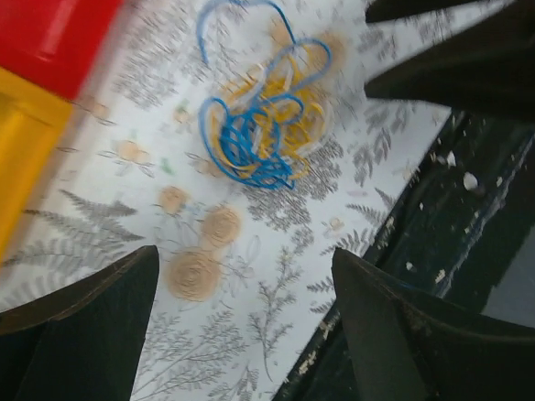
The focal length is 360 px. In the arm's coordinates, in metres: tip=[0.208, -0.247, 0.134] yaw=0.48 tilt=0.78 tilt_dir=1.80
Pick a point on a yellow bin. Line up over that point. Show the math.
Yellow bin: at (14, 120)
Going straight down, the gripper lands at: (208, 218)
Gap right in the image ≈ -0.105 m
Gap up in the image ≈ 0.060 m
Image right, in the arm's axes = (cos(yaw), sin(yaw)) = (cos(0.48), sin(0.48)) = (0.887, 0.462)
Image up, in the arm's axes = (-sin(yaw), cos(yaw)) = (-0.462, 0.887)
Move = gap right × image right + gap up × image up = -0.105 × (0.887, 0.462) + 0.060 × (-0.462, 0.887) = (-0.121, 0.005) m
New position = tip + move = (0.208, -0.247) + (-0.121, 0.005) = (0.087, -0.242) m
Distance to move = √((-0.121)² + 0.005²) = 0.121 m
Lined up before the move (within 0.02 m)? 0.121 ≥ 0.02, so no
